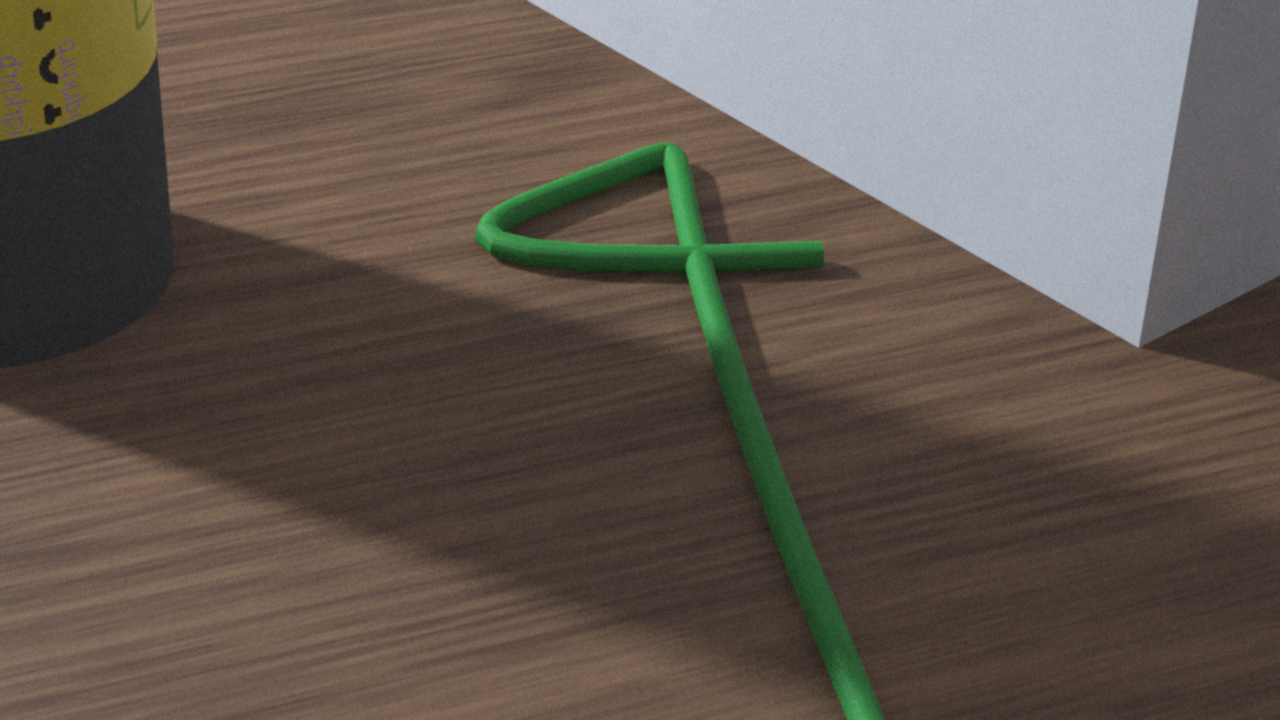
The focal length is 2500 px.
In this picture, how far from the camera is pixel x=966, y=338 in m? Use a full sentence. The estimated depth of pixel x=966, y=338 from the camera is 0.408 m.
In this picture, how far from the camera is pixel x=711, y=143 in m? Use a full sentence. The estimated depth of pixel x=711, y=143 from the camera is 0.460 m.
In this picture, how far from the camera is pixel x=809, y=46 in m? Use a full sentence. The estimated depth of pixel x=809, y=46 from the camera is 0.445 m.
In this picture, how far from the camera is pixel x=199, y=308 in m? Use a full sentence. The estimated depth of pixel x=199, y=308 from the camera is 0.408 m.
